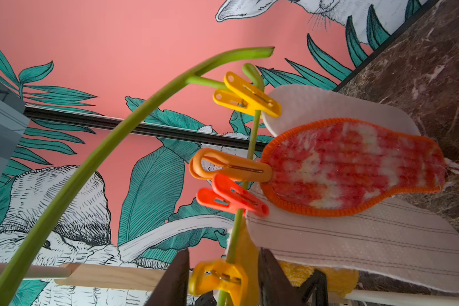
**Looking at a see-through print of this image from behind, is the red-orange insole to the left or right of the yellow peg?**
Left

**Which half of the photo would you search to find the red-orange insole, left or right?**
Right

**Suppose the gripper picks items starting from the bottom of the frame and working up. Which of the red-orange insole or the yellow peg does it pick second?**
The red-orange insole

